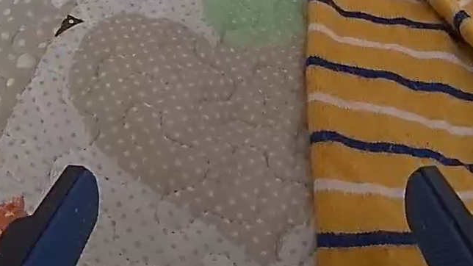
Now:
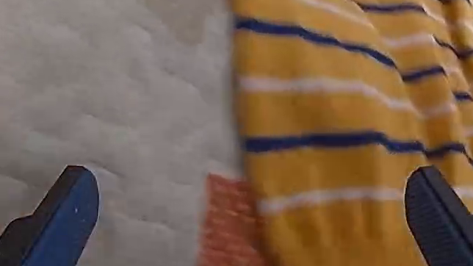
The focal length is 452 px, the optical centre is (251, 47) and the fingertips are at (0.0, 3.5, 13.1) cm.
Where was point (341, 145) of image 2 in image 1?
out of view
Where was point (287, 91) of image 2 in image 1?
out of view
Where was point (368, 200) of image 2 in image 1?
out of view
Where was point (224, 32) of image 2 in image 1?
[306, 248]
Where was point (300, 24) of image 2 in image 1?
[387, 227]
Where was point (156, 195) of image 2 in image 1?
out of view
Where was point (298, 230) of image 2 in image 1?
out of view
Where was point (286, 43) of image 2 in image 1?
[369, 252]
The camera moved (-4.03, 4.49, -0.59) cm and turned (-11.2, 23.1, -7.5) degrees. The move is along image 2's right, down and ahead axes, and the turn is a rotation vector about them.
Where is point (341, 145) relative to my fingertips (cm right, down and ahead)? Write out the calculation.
Match in image 1: out of view, so can't triangulate
Depth ≈ 16.1 cm
Right of the camera = (x - centre x) * depth / focal length = (341 - 251) * 16.1 / 452 = 3.2 cm
Down from the camera = (y - centre y) * depth / focal length = (145 - 47) * 16.1 / 452 = 3.5 cm
From the fingertips = (right, down, depth) - fingertips = (3.2, 3.5, 16.1) - (0.0, 3.5, 13.1) = (3.2, 0.0, 3.0) cm
Between the fingers? no
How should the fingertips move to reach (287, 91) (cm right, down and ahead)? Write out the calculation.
Match in image 1: out of view, so can't triangulate
Depth ≈ 16.0 cm
Right of the camera = (x - centre x) * depth / focal length = (287 - 251) * 16.0 / 452 = 1.3 cm
Down from the camera = (y - centre y) * depth / focal length = (91 - 47) * 16.0 / 452 = 1.6 cm
From the fingertips = (right, down, depth) - fingertips = (1.3, 1.6, 16.0) - (0.0, 3.5, 13.1) = (1.3, -1.9, 2.9) cm
Between the fingers? no
